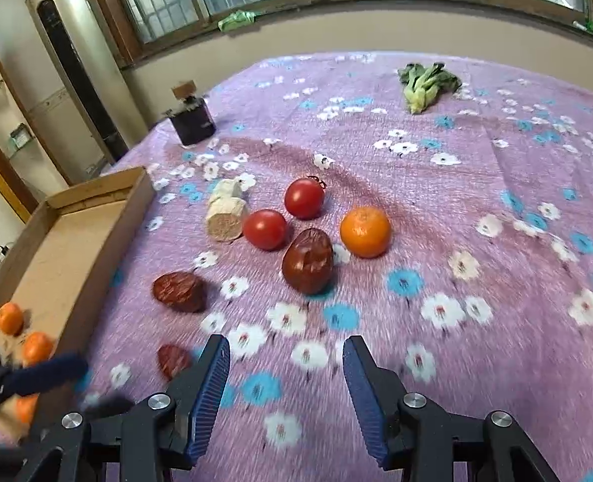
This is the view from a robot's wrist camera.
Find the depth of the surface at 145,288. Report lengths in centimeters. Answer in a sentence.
It's roughly 23.0 centimetres from the lens.

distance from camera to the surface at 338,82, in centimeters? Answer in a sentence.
It's 45.5 centimetres away.

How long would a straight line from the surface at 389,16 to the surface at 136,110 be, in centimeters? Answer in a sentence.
That's roughly 159.3 centimetres.

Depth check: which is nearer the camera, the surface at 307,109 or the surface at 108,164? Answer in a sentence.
The nearer one is the surface at 307,109.

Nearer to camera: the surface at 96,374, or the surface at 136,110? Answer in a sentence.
The surface at 96,374 is the nearer one.

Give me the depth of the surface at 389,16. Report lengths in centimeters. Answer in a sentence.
The surface at 389,16 sits about 93.4 centimetres away.

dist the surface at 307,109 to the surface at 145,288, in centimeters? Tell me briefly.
30.6 centimetres or so.

